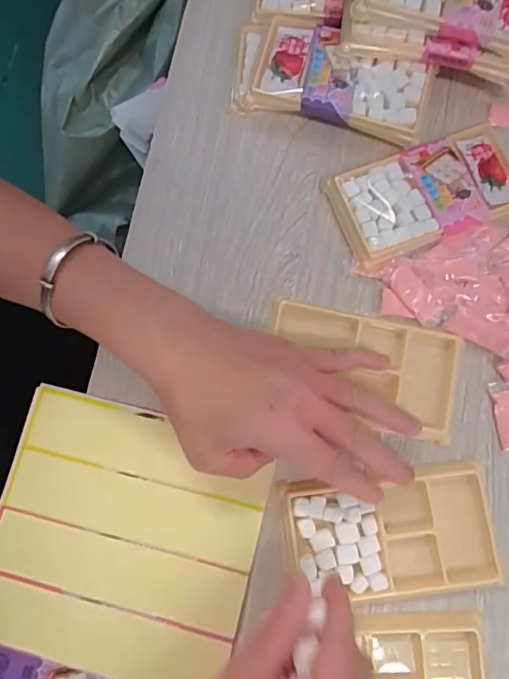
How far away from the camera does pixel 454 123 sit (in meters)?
0.398

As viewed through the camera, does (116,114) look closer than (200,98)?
No

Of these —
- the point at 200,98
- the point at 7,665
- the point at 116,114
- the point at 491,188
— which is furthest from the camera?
the point at 116,114

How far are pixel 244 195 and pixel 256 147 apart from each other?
4.3cm

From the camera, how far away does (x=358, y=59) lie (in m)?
0.381

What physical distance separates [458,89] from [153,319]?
12.49 inches

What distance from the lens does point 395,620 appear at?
313 mm

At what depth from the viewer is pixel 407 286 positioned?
361 mm

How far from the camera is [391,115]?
0.378 metres

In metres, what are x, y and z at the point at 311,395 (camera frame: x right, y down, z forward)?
(0.033, 0.032, 0.288)

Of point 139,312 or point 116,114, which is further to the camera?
point 116,114

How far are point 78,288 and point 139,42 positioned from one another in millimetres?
844

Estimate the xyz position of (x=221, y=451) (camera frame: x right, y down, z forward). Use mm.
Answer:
(-19, 64, 291)

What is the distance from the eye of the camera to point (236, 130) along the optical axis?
0.400m

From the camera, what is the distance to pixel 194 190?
39.2 centimetres

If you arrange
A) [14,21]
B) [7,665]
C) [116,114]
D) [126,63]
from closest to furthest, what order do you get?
[7,665] → [116,114] → [126,63] → [14,21]

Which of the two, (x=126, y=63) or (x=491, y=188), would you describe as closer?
(x=491, y=188)

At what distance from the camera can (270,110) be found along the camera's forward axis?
1.301 ft

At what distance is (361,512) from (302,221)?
21.2 centimetres

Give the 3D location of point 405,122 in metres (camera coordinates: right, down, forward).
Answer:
(0.112, -0.162, 0.375)

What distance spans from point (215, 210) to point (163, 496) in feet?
0.686

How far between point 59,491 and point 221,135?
0.288 m

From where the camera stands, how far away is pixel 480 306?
1.164 ft
